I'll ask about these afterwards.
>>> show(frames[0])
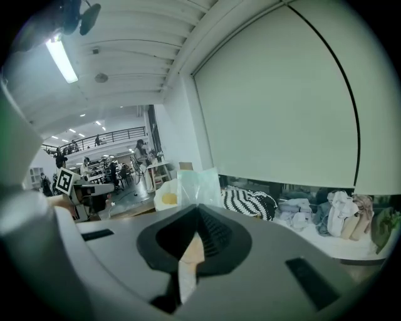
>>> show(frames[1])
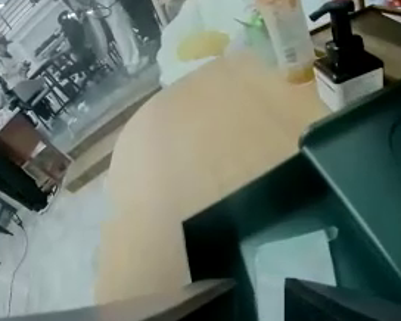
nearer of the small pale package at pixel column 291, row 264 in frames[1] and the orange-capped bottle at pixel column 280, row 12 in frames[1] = the small pale package
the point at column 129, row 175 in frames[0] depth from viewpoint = 14.1 ft
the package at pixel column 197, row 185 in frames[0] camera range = 0.4 ft
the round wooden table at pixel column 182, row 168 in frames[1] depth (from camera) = 1.2 ft
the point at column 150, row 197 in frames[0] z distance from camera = 7.6 ft
